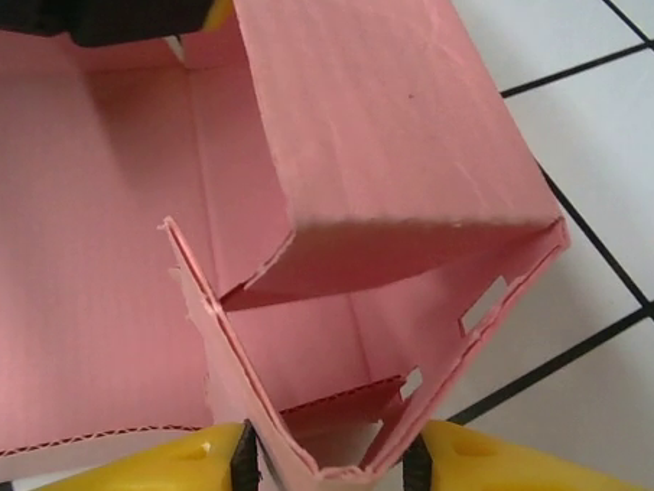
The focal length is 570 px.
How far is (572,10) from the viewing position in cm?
27.0

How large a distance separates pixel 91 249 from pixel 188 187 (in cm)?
3.7

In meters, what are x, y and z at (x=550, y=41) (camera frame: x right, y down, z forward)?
(0.101, -0.092, 0.257)

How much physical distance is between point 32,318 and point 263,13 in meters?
0.13

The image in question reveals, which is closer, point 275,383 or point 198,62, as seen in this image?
point 275,383

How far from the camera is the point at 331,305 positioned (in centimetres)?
17.6

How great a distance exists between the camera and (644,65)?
10.17 inches

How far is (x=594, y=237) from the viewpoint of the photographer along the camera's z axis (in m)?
0.21

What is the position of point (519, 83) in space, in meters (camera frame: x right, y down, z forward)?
(0.081, -0.069, 0.241)

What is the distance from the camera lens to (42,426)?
0.15m

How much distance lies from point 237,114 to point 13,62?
0.08m

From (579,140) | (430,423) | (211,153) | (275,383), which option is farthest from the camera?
(579,140)

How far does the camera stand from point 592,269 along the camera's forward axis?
201mm

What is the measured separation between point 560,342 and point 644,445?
0.04 m

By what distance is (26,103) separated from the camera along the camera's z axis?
195 millimetres

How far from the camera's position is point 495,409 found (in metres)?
0.17

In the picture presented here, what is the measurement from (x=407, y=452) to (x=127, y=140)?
5.86 inches

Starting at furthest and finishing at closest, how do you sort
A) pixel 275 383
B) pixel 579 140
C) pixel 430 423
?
pixel 579 140
pixel 275 383
pixel 430 423

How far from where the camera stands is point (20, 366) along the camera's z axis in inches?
6.11

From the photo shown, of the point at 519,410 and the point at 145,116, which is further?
the point at 145,116

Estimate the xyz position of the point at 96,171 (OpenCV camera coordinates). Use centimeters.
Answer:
(-7.6, -2.5, 18.7)

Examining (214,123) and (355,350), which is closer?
(355,350)
